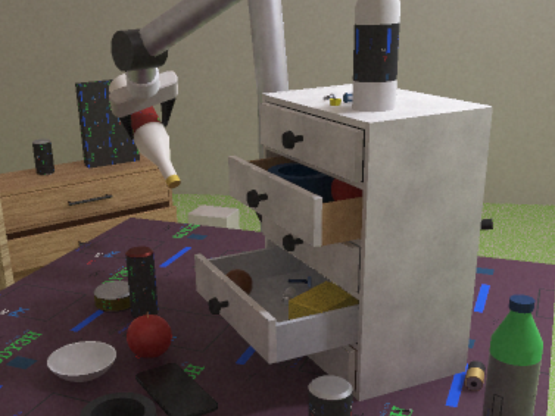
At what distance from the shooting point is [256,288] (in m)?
1.223

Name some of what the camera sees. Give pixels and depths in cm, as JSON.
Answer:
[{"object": "bottle", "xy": [513, 374], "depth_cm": 93.2}]

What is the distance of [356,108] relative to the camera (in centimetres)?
101.5

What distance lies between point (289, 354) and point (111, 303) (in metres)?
0.487

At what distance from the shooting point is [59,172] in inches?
98.87

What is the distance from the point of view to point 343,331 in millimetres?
1024

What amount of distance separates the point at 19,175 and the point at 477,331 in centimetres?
180.0

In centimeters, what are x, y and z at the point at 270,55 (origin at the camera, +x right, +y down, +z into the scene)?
(-1.5, -26.8, 126.4)

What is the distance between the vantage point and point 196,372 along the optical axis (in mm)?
1131

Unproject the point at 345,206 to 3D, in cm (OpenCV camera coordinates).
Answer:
(9.1, -0.1, 96.6)

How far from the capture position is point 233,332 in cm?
126.5

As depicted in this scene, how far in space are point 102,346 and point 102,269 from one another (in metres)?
0.421

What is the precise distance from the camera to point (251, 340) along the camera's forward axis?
3.360 ft

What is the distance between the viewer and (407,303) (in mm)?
1042
